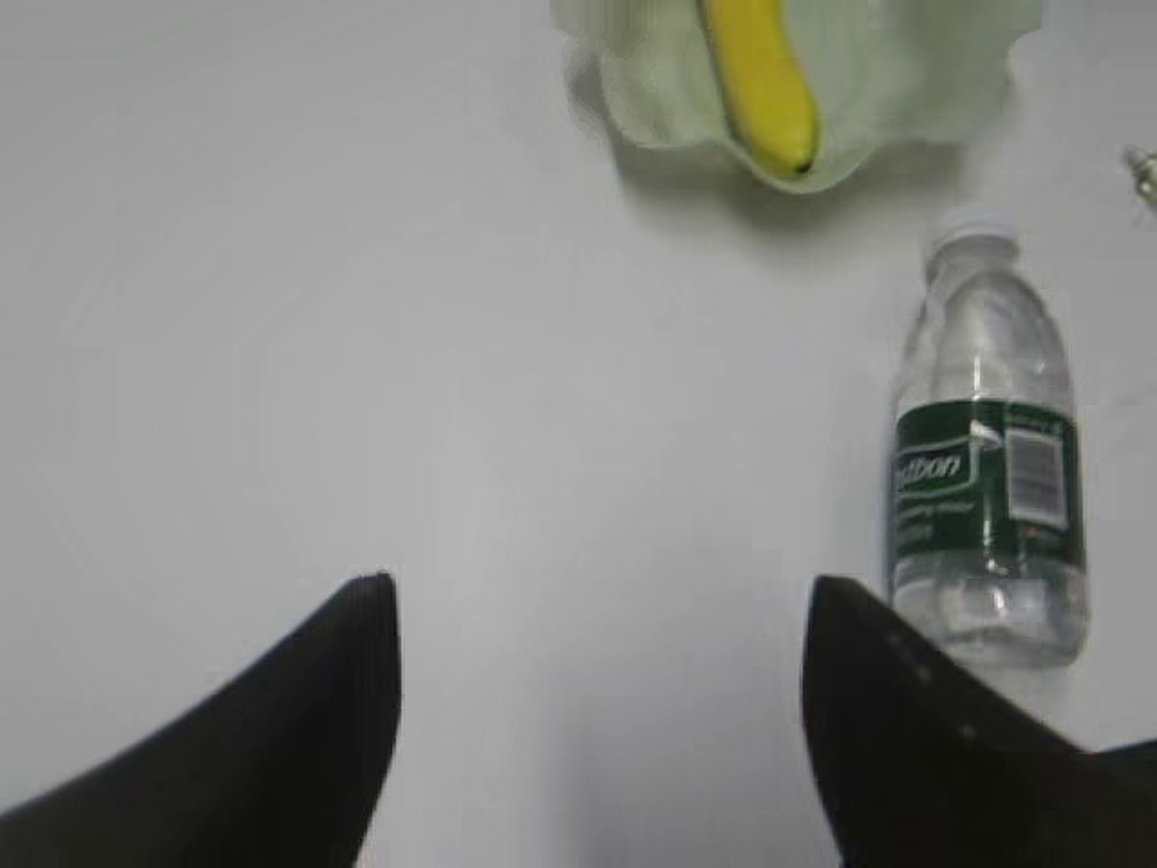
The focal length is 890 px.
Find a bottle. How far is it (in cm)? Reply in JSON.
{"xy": [986, 547], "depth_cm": 28.4}
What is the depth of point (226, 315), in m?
0.39
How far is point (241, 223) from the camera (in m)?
0.41
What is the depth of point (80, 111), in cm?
44.3
